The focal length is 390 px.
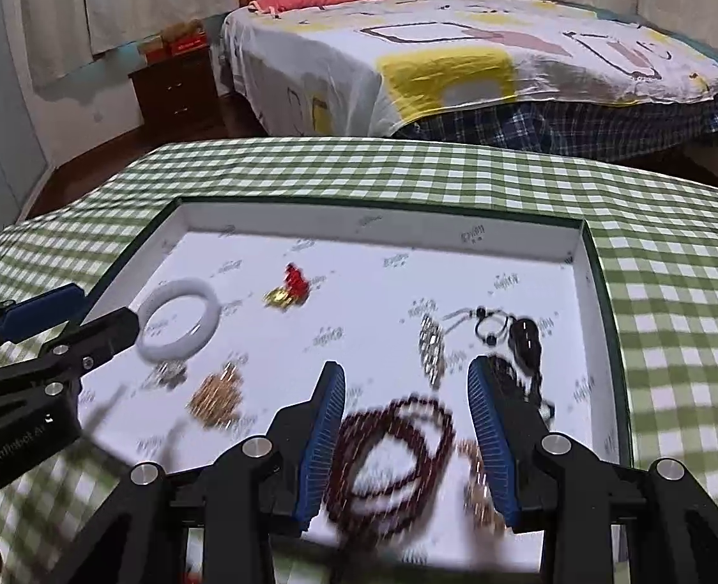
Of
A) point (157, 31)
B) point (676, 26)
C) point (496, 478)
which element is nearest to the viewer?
point (496, 478)

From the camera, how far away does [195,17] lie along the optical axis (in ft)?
5.633

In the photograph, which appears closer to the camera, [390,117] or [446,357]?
[446,357]

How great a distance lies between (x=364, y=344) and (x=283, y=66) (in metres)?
0.813

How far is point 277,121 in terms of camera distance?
41.74 inches

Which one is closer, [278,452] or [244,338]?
[278,452]

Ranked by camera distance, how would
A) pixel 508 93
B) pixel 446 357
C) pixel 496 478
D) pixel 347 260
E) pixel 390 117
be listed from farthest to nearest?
pixel 508 93 → pixel 390 117 → pixel 347 260 → pixel 446 357 → pixel 496 478

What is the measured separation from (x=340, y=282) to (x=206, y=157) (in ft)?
1.184

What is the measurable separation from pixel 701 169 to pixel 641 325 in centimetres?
154.5

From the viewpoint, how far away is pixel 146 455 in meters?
0.187

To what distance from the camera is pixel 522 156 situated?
0.403 m

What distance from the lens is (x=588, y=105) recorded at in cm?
57.2

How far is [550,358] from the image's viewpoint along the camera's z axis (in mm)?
199

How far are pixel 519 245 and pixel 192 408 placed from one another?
23.4 centimetres

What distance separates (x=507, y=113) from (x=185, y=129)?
1.965 meters

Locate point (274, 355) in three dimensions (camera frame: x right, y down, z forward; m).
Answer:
(-0.051, 0.038, 0.228)

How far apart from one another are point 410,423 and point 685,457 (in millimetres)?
152

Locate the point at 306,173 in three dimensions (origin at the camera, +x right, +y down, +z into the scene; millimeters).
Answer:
(-61, -131, 423)

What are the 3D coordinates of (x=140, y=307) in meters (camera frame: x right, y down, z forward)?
(-0.169, 0.013, 0.268)

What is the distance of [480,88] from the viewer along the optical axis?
1.597 feet

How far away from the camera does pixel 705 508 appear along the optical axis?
0.043m

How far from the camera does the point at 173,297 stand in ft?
0.900
